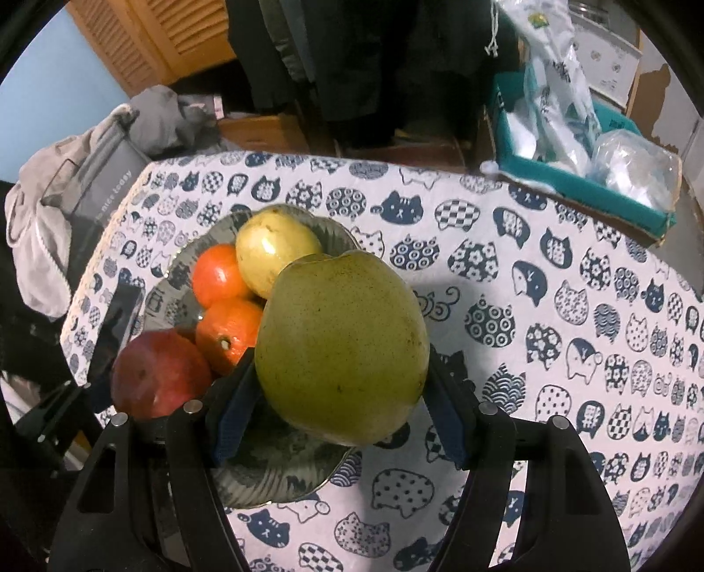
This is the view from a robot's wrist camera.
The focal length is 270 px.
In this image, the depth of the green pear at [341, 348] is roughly 80 mm.
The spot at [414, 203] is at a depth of 236 mm.
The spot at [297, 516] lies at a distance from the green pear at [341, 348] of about 184 mm.
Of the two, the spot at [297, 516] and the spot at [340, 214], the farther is the spot at [340, 214].
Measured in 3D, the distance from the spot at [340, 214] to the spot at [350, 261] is 177 mm.
